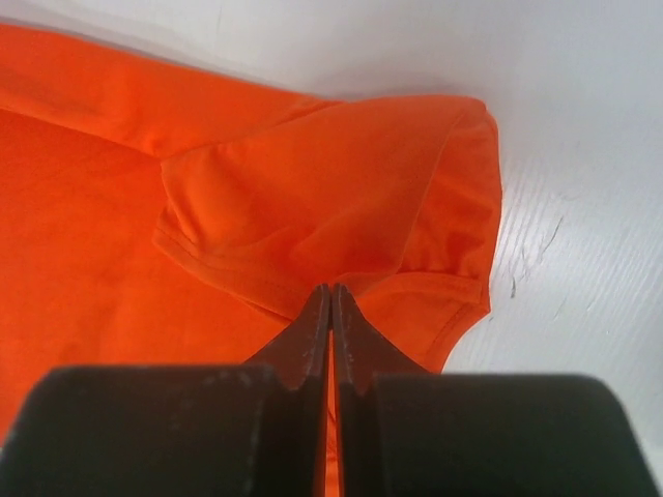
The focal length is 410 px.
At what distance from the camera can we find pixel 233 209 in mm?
223

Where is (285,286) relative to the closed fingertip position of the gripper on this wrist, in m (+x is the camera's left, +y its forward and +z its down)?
(0.026, 0.087, 0.001)

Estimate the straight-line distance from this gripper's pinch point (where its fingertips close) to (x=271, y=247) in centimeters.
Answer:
8.9

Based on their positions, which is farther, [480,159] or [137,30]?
[137,30]

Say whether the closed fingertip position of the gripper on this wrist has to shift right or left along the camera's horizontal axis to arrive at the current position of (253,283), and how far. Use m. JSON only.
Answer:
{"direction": "left", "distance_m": 0.045}

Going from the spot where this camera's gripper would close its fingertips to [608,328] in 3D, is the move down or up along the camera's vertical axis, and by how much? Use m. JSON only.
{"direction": "down", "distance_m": 0.027}

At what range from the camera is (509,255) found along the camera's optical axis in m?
0.239

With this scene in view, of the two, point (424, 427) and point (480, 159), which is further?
point (480, 159)

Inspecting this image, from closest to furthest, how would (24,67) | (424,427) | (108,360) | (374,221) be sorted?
(424,427), (374,221), (24,67), (108,360)

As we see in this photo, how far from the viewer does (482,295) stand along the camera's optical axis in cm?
24.3

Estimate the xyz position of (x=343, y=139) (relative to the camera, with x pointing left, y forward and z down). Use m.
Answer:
(-0.006, 0.217, -0.062)

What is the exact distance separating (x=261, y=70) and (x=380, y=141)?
0.092m

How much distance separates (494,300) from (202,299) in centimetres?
20.3

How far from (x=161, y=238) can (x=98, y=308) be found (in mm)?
147

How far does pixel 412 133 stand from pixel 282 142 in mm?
70

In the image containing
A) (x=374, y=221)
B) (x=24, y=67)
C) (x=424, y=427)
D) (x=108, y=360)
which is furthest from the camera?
(x=108, y=360)

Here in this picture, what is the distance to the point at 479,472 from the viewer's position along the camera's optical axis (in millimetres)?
29

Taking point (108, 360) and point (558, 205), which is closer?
point (558, 205)

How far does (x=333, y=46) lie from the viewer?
232 millimetres

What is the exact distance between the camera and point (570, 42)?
20.4 cm

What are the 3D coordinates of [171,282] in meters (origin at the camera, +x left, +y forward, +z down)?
(0.120, 0.301, 0.021)

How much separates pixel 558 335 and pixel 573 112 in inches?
5.11

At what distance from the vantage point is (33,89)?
0.853ft

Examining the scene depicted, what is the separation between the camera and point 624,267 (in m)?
0.226

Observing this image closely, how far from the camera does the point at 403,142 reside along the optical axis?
0.694 feet

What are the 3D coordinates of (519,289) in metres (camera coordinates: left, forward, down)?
(-0.113, 0.243, 0.021)

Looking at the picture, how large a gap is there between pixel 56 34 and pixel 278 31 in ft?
0.473
